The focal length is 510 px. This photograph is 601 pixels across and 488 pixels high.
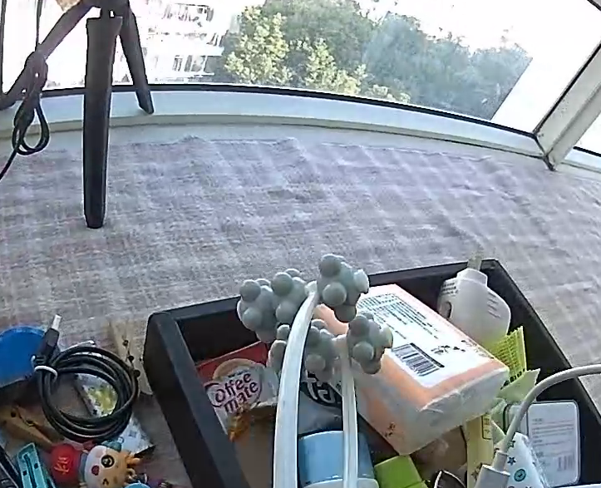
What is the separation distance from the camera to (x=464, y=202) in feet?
2.059

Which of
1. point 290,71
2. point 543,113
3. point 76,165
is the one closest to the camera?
point 76,165

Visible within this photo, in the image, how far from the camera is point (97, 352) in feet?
0.944

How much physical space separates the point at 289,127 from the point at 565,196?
1.739 ft

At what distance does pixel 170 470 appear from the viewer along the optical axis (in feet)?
0.877

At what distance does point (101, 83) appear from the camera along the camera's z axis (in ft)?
1.122

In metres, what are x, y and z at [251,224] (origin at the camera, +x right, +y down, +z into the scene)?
(-0.042, -0.017, 0.443)

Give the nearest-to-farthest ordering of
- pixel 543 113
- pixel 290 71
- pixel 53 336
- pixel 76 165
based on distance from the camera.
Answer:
1. pixel 53 336
2. pixel 76 165
3. pixel 290 71
4. pixel 543 113

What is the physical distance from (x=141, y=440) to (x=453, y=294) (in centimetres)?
26.2

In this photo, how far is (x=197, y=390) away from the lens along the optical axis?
0.857ft

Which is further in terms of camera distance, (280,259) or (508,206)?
(508,206)

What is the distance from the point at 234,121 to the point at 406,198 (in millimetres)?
207

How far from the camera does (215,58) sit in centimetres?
53.8

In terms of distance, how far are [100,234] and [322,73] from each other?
1.192ft

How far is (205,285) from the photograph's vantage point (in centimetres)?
37.7

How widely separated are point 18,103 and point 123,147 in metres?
0.118

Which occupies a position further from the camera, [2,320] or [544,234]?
[544,234]

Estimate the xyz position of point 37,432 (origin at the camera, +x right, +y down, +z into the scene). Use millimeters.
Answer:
(-147, 97, 242)

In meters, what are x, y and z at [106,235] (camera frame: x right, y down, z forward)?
(-0.147, -0.011, 0.376)

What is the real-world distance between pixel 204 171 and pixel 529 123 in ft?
2.165

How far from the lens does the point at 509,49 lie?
703mm

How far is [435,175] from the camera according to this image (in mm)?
646

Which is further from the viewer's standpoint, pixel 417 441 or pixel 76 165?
pixel 76 165
